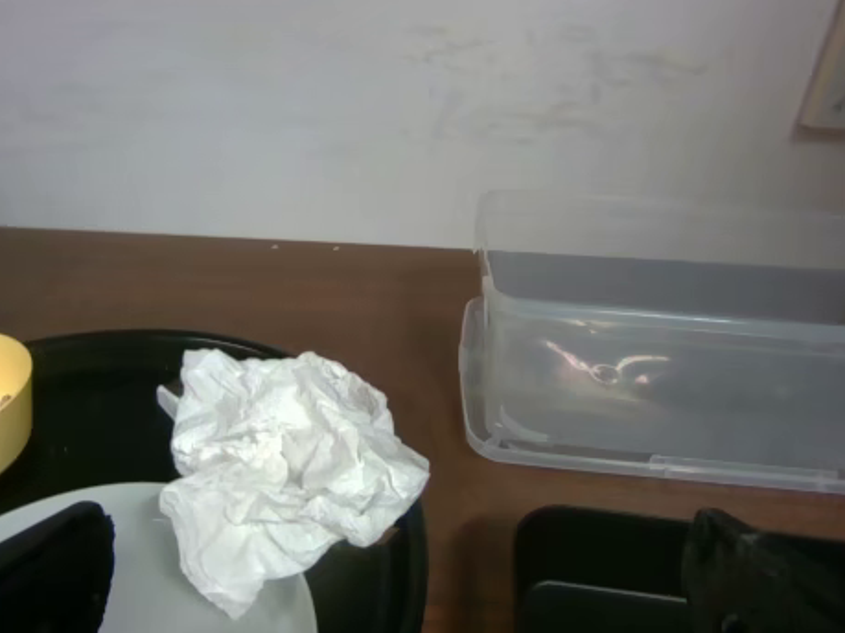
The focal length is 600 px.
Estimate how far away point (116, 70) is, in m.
0.558
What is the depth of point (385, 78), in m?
0.548
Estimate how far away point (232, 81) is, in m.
0.556
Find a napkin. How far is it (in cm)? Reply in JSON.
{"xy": [302, 481], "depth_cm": 27.1}
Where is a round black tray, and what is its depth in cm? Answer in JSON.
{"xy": [98, 444], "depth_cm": 34.7}
